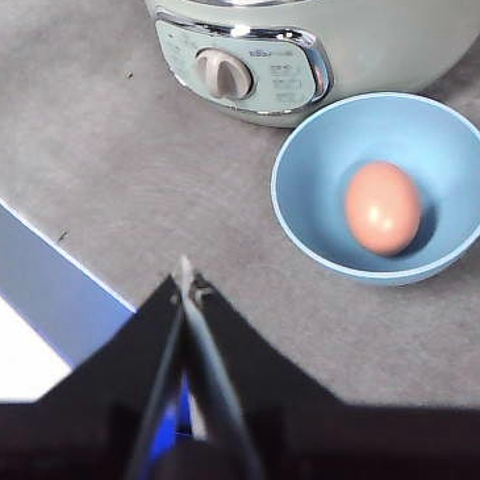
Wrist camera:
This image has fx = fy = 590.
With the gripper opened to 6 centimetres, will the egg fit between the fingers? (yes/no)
Yes.

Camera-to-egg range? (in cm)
34.1 centimetres.

